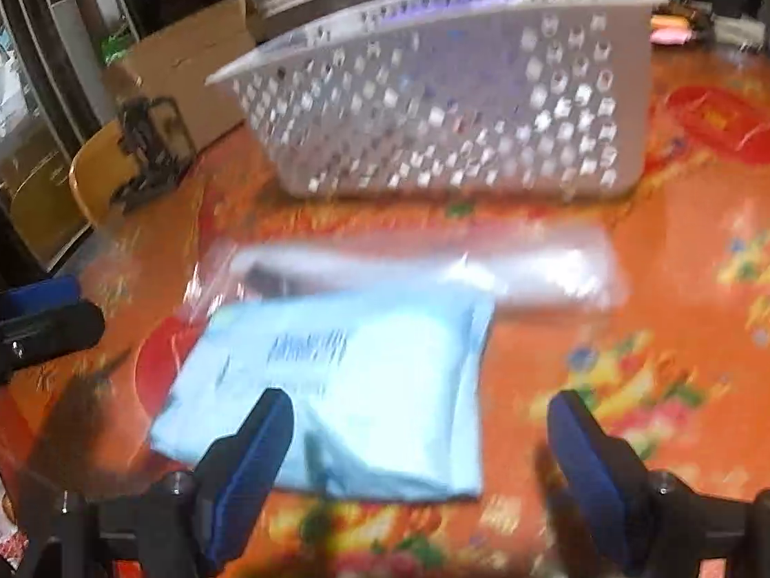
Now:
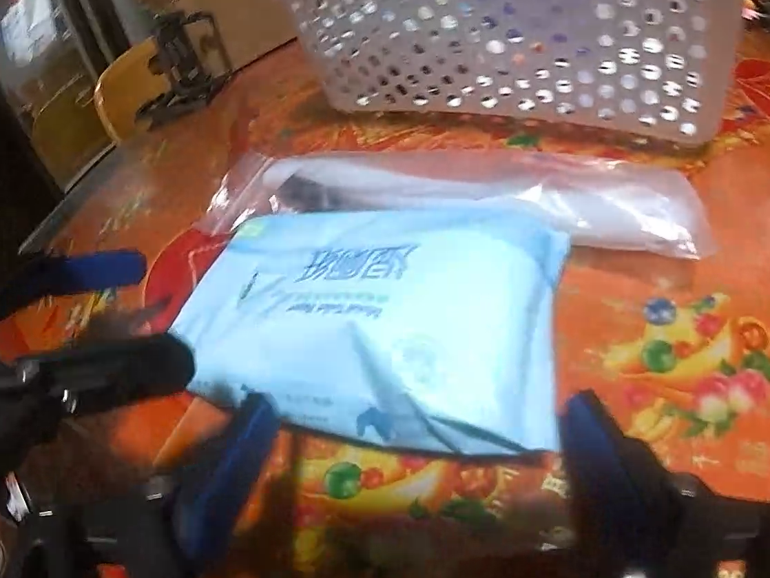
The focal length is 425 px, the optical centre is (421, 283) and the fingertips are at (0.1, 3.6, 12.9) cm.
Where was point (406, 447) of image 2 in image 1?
[360, 497]
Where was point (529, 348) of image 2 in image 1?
[453, 407]
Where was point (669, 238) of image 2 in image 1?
[583, 292]
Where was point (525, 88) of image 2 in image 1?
[455, 162]
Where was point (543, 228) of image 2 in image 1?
[466, 300]
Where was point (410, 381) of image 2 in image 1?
[356, 444]
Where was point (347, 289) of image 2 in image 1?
[302, 369]
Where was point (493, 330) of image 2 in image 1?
[419, 397]
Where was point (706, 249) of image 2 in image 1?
[620, 296]
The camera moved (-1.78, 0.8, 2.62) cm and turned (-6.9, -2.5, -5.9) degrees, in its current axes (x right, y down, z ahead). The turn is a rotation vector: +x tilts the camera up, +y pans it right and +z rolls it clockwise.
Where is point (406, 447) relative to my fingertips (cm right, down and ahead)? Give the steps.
In image 1: (360, 497)
Lens distortion: too large to triangulate
Depth by eye ≈ 12.3 cm
Right of the camera ≈ -0.5 cm
Down from the camera ≈ 5.0 cm
From the fingertips = (right, down, depth) - fingertips = (-0.5, 5.0, 12.3) - (0.1, 3.6, 12.9) = (-0.6, 1.4, -0.6) cm
Is that point where the fingertips would close? maybe
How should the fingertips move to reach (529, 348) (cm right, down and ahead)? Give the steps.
In image 1: (453, 407)
Lens distortion: small
Corrected for the turn = (453, 407) rotated by (6.9, 2.5, 5.9) degrees = (461, 357)
Disparity in x = 461 - 529 = -68 px
Pixels from centre = 461 - 421 = 40 px
Depth = (focal length · move right - pixels from centre · move ahead) / disparity = (425 · (-1.78) - 40 · 2.62) / (-68) = (-756.5 - 104.8) / (-68) = -861.3 / (-68) = 12.7 cm
Right of the camera = (x - centre x) · depth / focal length = (529 - 421) · 12.7 / 425 = 3.2 cm
Down from the camera = (y - centre y) · depth / focal length = (348 - 283) · 12.7 / 425 = 1.9 cm
From the fingertips = (right, down, depth) - fingertips = (3.2, 1.9, 12.7) - (0.1, 3.6, 12.9) = (3.1, -1.7, -0.2) cm
Is that point where the fingertips would close? maybe
